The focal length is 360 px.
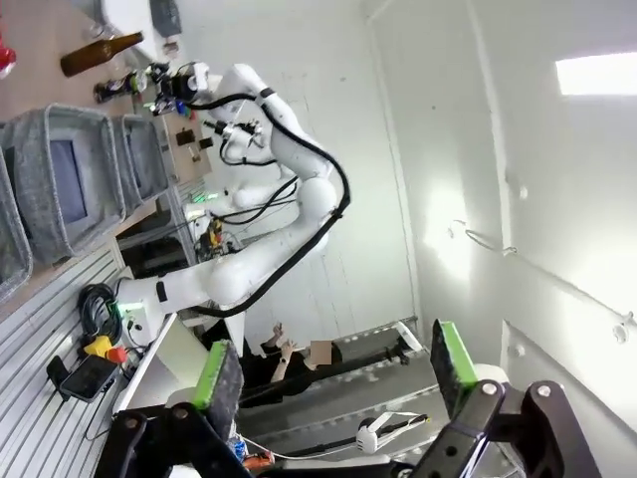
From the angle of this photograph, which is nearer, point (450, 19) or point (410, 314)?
point (450, 19)

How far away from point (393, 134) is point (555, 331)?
265.3 cm

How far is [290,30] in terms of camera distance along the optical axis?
3.31 metres

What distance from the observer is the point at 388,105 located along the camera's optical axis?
12.011 ft

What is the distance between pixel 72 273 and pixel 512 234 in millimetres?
2417

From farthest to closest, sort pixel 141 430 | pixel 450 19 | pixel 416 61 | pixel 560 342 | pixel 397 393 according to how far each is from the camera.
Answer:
pixel 397 393 > pixel 416 61 > pixel 450 19 > pixel 560 342 > pixel 141 430

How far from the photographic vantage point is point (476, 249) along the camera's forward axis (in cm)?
272.5

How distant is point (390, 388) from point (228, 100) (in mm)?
3450

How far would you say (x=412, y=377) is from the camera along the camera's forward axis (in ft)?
11.91

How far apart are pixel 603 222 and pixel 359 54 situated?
9.943 ft

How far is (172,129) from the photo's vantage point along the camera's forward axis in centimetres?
188.2

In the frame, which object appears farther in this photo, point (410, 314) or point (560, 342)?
point (410, 314)

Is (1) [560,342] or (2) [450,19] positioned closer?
(1) [560,342]

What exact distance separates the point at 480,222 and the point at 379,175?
157.9cm

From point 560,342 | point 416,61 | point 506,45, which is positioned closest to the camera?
point 506,45

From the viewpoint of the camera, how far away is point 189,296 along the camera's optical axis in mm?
944

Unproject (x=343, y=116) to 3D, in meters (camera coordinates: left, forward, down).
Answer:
(-0.259, 3.673, -1.368)

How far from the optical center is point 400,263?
4.24m

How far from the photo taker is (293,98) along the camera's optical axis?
11.614 feet

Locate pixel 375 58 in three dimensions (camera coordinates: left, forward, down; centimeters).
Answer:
(-61.0, 353.3, -202.3)

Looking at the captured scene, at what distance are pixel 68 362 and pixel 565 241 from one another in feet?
7.29

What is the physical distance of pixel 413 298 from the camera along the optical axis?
441.5 centimetres

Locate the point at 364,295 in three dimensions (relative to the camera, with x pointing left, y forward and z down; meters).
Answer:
(-0.547, 4.308, 0.614)
